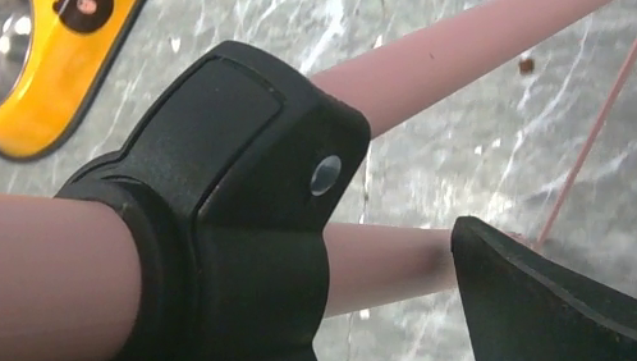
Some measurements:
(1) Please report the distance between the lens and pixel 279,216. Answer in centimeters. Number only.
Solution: 8.8
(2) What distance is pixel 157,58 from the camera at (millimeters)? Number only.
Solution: 453
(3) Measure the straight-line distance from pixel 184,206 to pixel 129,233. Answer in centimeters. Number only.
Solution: 0.8
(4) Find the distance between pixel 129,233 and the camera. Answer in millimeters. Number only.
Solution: 77
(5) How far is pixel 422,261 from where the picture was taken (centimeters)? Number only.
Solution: 15.0
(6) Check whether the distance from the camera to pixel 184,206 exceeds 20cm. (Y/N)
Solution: N
